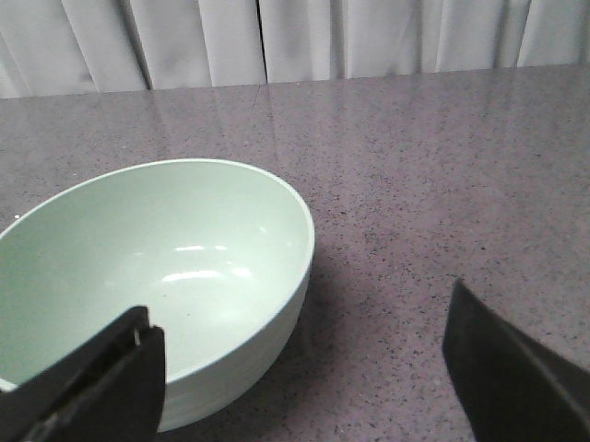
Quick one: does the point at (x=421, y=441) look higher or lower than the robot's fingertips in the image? lower
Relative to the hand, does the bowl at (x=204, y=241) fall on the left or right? left
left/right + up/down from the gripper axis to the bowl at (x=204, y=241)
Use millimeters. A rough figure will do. 75 mm to the left, 81 mm down
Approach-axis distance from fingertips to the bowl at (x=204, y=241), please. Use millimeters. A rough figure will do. 234 mm
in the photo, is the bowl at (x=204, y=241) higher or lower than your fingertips higher
